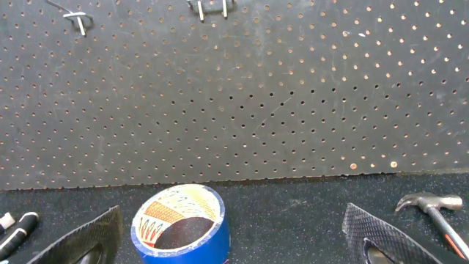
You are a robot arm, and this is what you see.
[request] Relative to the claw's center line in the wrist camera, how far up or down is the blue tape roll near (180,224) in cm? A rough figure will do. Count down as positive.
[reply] 16
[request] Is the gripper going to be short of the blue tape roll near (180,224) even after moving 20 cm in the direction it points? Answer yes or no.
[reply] No.
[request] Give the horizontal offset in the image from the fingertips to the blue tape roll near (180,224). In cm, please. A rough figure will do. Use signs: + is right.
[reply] -7
